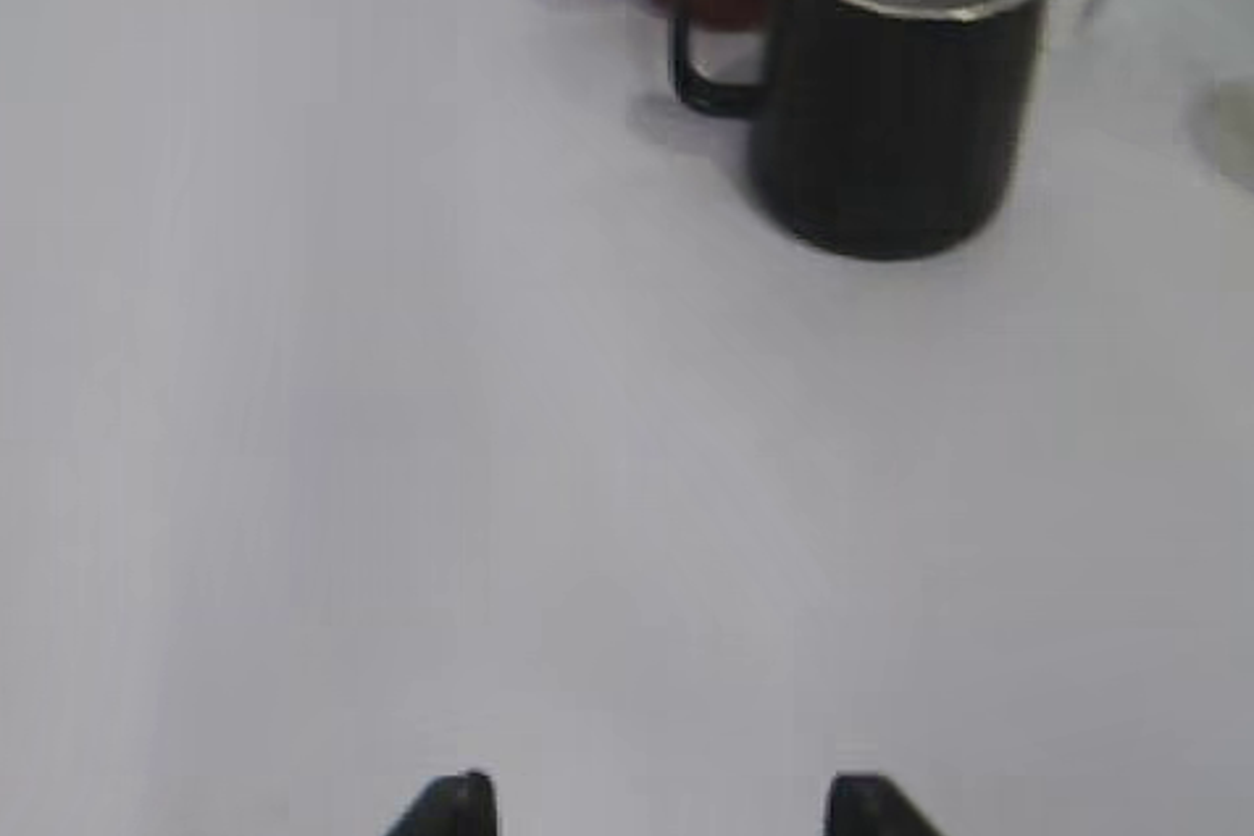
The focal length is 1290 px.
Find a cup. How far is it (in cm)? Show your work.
Pixel: (884, 106)
Endpoints: (682, 97), (1026, 97)
Size in pixels = 1026 - 682 = 344 px
True size ≈ 11.0 cm
Distance from the camera = focal length × true size / size in pixels = 1290 × 11.0 / 344 = 41.2 cm
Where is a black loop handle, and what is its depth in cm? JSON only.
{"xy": [716, 98], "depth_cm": 43.6}
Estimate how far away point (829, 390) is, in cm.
39.0
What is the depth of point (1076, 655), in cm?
33.3
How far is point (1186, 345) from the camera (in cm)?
40.4
